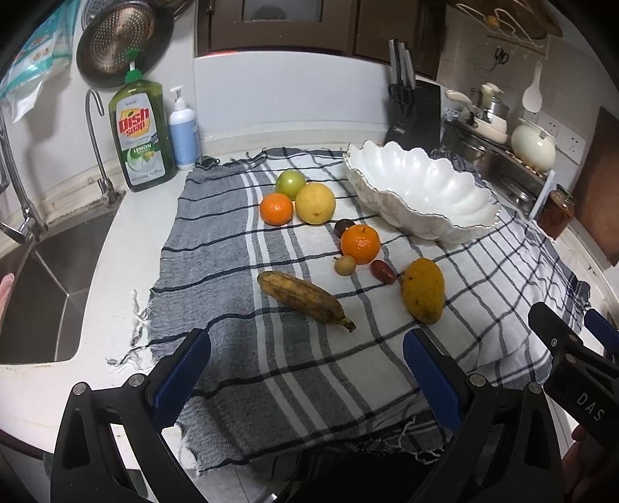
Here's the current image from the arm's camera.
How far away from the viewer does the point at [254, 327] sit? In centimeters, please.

Depth: 21.3 cm.

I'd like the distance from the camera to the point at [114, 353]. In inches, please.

It's about 6.8 in away.

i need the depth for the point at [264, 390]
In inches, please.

6.9 in or so.

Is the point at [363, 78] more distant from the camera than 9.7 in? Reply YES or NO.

YES

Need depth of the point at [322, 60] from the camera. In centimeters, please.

Close to 41.5 cm.

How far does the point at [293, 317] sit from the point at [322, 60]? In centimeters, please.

~57.0 cm

